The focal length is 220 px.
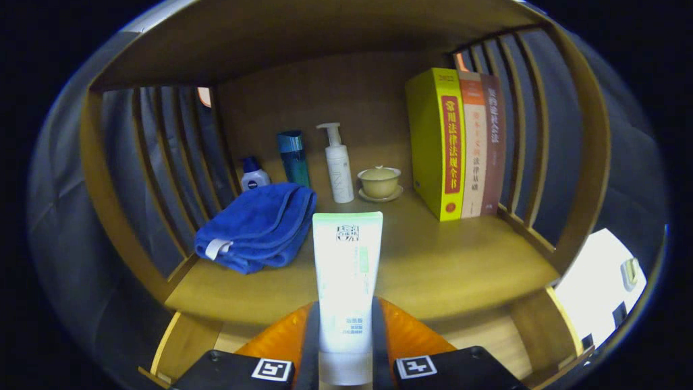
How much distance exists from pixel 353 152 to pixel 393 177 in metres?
0.135

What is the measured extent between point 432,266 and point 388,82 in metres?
0.469

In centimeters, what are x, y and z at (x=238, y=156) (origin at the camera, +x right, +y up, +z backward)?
(-27.8, 11.9, -51.9)

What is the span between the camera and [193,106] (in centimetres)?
36.2

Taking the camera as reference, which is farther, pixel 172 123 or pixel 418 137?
pixel 418 137

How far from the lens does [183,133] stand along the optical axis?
1.094 ft

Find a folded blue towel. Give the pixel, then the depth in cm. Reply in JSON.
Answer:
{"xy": [259, 225], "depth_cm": 29.9}

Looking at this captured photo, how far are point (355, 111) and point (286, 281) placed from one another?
43.6 cm

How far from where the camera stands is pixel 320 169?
53.6cm

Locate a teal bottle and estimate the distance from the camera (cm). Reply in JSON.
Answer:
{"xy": [294, 158], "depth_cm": 46.6}

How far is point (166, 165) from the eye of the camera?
0.287 meters

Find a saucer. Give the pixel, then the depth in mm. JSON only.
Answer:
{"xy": [380, 198], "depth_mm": 474}

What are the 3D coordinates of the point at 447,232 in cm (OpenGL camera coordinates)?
(16.4, -6.6, -32.8)

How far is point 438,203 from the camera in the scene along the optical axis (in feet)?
1.228

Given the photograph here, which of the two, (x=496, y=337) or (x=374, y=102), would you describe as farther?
(x=374, y=102)

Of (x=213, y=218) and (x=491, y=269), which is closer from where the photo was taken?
(x=491, y=269)

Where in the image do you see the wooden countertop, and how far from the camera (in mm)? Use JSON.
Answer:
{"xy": [449, 261], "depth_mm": 256}

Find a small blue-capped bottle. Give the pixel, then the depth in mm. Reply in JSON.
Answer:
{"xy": [254, 174], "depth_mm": 482}

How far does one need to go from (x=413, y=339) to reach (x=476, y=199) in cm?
35.2

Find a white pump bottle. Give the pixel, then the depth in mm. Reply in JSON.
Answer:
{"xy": [339, 164], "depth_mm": 484}

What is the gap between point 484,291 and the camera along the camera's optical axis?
0.191 meters

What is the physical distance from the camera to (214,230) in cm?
30.3

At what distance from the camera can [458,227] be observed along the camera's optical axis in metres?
0.338
